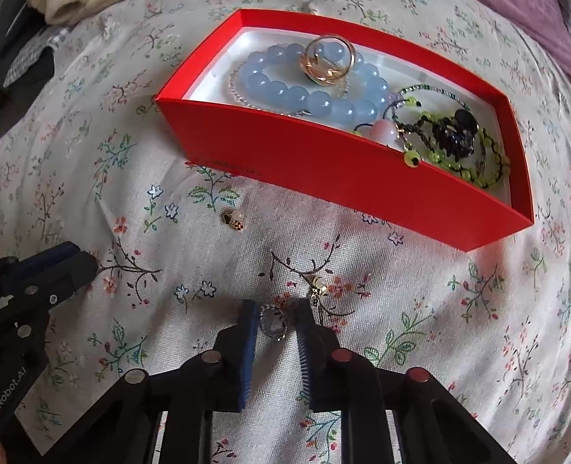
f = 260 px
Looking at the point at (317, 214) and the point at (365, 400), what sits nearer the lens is the point at (365, 400).
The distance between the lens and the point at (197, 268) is 5.0 inches.
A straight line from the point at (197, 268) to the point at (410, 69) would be 6.6 inches long.
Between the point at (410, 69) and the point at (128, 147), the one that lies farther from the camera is the point at (128, 147).
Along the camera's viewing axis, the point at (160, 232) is 5.1 inches out.
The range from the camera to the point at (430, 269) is 4.8 inches.
